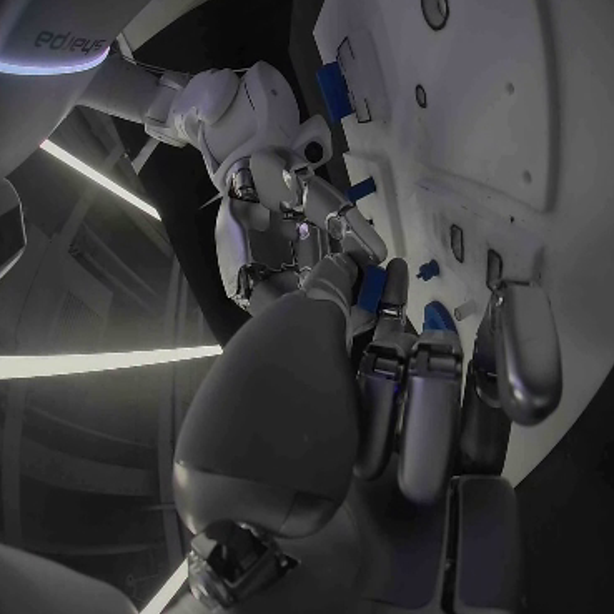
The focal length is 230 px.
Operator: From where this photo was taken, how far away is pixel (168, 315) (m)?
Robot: 2.518 metres
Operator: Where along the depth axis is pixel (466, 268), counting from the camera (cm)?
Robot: 13.1 centimetres
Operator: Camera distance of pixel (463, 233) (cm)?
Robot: 12.2 centimetres
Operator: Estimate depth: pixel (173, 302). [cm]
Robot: 259.7 centimetres
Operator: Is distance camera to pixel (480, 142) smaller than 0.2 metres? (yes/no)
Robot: yes
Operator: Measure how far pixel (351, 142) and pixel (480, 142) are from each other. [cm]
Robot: 26.6 centimetres
